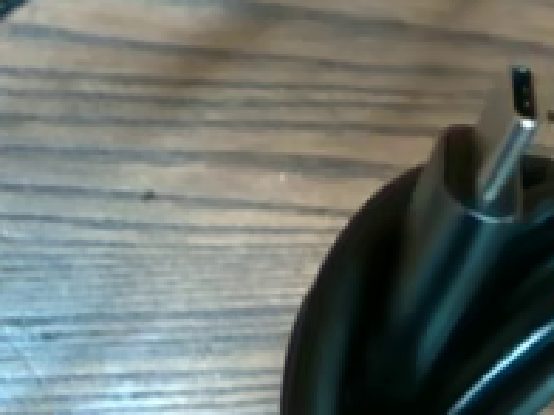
In camera coordinates, the point at (x=151, y=173) has a depth of eighteen centimetres.
The straight-line distance between the point at (x=241, y=266) and the point at (x=29, y=359) is five centimetres.
In this image, the depth of the point at (x=241, y=266) is roughly twenty centimetres.
From the point at (x=244, y=207) to the point at (x=151, y=173) it is two centimetres.
The camera is separated from the point at (x=117, y=57) by seventeen centimetres.
The point at (x=29, y=359) lies at roughly nineteen centimetres from the camera.
The point at (x=156, y=266) and the point at (x=117, y=57) are four centimetres apart.
